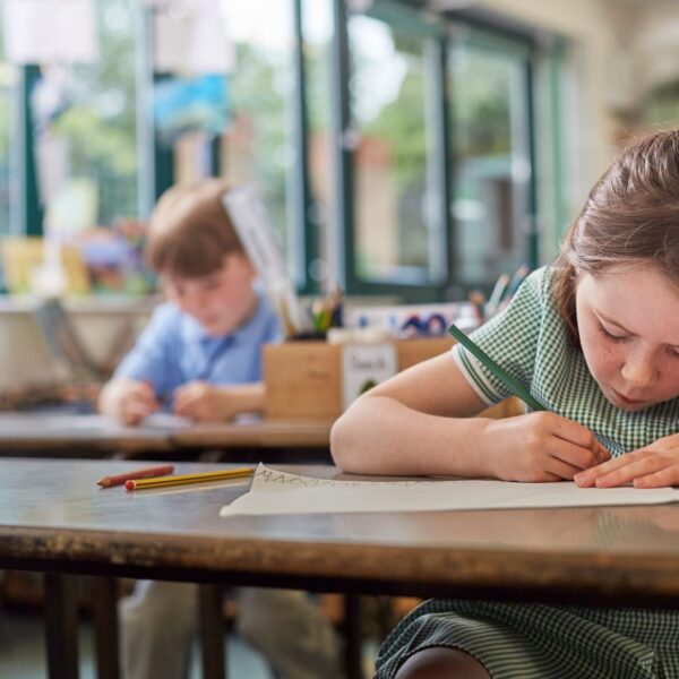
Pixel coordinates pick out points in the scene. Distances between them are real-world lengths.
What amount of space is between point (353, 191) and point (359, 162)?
0.61 feet

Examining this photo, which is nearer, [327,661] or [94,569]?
[94,569]

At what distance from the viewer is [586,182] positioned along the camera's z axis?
22.9ft

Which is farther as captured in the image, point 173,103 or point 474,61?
point 474,61

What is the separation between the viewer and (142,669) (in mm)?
2004

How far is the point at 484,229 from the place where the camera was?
250 inches

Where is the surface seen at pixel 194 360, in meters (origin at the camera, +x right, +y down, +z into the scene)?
(-0.34, 0.05, 2.64)

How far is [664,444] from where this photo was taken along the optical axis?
1.01m

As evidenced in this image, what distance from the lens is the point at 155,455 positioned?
195 cm

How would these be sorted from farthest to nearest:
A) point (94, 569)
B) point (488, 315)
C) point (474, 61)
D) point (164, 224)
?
point (474, 61) → point (164, 224) → point (488, 315) → point (94, 569)

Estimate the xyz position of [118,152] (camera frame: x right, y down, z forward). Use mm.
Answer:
(-806, -682, 4094)

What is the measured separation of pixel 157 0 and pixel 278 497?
3401 millimetres

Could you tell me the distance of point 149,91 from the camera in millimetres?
4152

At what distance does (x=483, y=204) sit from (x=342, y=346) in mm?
4396

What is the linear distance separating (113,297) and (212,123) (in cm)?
82

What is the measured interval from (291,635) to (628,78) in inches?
231

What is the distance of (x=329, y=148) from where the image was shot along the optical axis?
16.5 feet

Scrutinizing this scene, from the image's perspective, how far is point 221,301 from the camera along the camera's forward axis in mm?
2514

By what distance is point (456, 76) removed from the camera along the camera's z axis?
235 inches

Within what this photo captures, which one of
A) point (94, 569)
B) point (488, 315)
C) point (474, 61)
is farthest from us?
point (474, 61)

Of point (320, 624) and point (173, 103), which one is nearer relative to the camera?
point (320, 624)

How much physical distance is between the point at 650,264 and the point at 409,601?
7.21ft

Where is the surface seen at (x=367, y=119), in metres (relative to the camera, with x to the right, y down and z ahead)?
(0.13, -1.03, 5.25)
